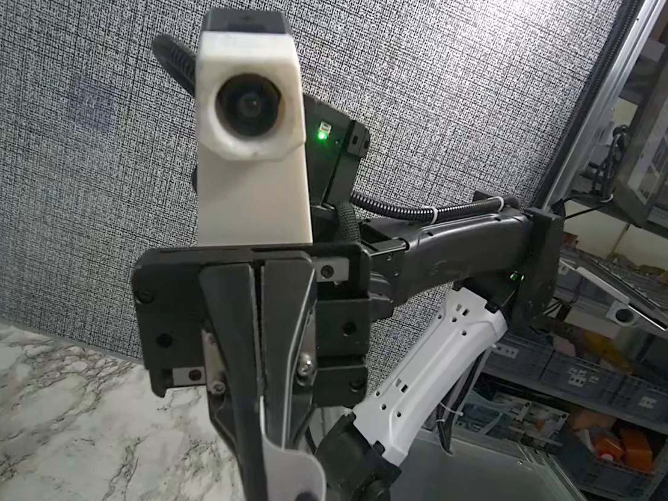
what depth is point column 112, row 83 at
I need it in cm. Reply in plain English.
In this image, the depth of point column 112, row 83 is roughly 60.4 cm.
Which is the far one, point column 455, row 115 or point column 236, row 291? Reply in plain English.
Depth comparison of point column 455, row 115 and point column 236, row 291: the farther is point column 455, row 115.
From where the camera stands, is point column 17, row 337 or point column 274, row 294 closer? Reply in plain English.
Checking point column 17, row 337 against point column 274, row 294, the one with less depth is point column 274, row 294.
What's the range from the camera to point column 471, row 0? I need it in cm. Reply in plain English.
Point column 471, row 0 lies at roughly 62.9 cm from the camera.
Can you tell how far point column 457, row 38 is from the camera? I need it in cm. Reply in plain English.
In this image, the depth of point column 457, row 38 is roughly 63.9 cm.
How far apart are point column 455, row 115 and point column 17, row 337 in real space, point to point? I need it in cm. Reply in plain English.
The Euclidean distance from point column 455, row 115 to point column 17, row 337 measures 75.1 cm.
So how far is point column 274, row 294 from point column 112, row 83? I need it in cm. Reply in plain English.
In the real scene, point column 274, row 294 and point column 112, row 83 are separated by 62.4 cm, point to point.
